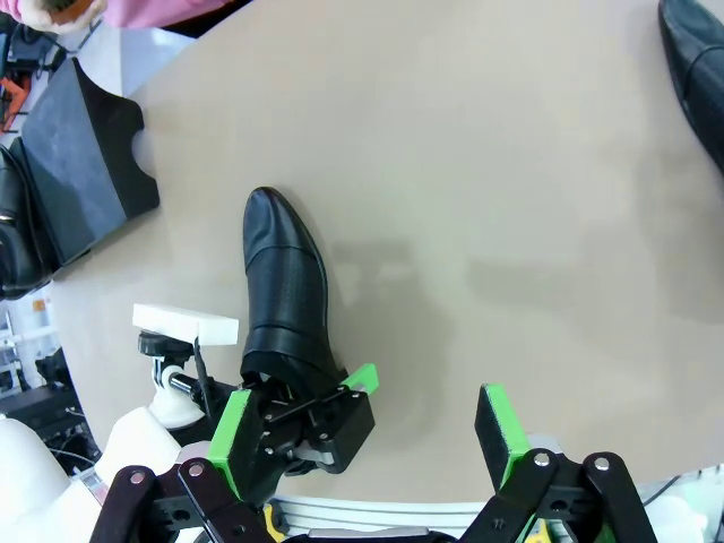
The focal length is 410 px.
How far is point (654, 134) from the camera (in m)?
0.256
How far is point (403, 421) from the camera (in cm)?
39.3
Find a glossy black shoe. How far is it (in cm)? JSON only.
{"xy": [287, 339], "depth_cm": 34.3}
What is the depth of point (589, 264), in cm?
29.9
